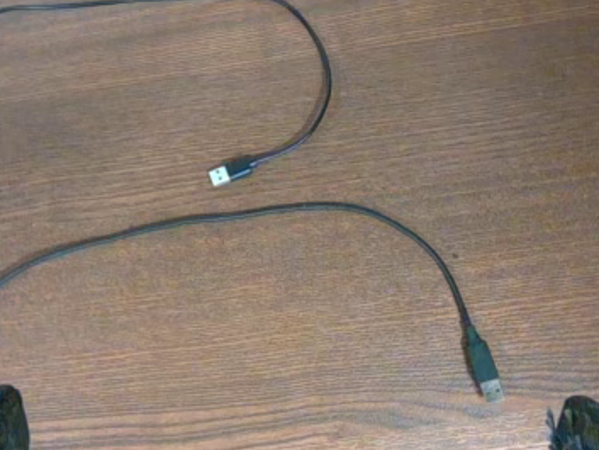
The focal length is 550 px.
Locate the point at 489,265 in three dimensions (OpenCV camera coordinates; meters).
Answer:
(0.130, 0.028, 0.377)

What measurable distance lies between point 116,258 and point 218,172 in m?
0.094

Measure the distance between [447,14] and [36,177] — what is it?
1.105ft

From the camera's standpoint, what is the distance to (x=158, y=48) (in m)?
0.429

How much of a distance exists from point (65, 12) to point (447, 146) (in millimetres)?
321

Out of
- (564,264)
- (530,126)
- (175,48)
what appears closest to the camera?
(564,264)

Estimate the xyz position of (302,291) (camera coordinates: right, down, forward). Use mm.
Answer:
(2, 45, 377)

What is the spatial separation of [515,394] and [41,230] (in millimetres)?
344

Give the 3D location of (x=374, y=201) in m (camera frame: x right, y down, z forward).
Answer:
(0.053, -0.017, 0.392)

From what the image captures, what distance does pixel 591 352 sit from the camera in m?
0.361

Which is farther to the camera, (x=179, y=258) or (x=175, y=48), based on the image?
(x=175, y=48)

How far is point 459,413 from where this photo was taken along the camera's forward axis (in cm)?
35.4

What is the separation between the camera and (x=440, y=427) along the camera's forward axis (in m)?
0.353

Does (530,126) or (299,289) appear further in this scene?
(530,126)

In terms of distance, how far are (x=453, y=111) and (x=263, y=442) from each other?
267 millimetres

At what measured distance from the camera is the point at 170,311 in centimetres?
37.7

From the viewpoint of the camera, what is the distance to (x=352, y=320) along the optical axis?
0.371 meters

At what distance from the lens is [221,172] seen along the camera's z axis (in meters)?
0.394

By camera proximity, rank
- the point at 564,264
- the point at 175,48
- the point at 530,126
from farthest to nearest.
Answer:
the point at 175,48
the point at 530,126
the point at 564,264

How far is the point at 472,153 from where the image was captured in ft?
1.307

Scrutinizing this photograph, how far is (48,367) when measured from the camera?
370 millimetres

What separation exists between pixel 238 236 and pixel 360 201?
3.54 inches
